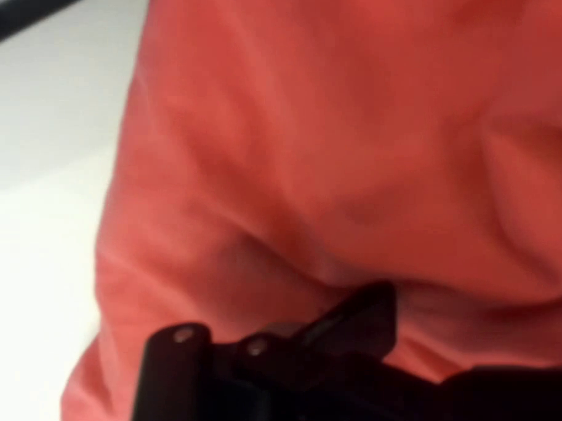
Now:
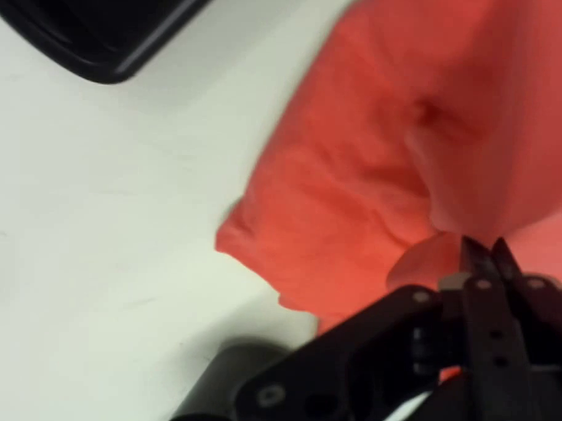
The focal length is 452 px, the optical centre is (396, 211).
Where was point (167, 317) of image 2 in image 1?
out of view
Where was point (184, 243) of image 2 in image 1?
out of view
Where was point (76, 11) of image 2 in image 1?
out of view
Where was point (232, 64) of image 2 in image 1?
out of view
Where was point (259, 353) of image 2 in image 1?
out of view
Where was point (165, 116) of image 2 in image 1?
out of view
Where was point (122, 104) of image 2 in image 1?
out of view
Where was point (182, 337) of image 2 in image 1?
out of view
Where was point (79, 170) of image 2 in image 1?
out of view
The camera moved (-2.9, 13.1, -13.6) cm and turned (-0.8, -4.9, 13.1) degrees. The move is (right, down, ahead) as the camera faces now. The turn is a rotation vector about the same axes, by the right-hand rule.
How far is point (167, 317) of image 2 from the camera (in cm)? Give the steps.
Match in image 1: out of view, so can't triangulate
Estimated depth ≈ 41.0 cm
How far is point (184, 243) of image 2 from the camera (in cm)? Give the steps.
Match in image 1: out of view, so can't triangulate
Estimated depth ≈ 37.4 cm
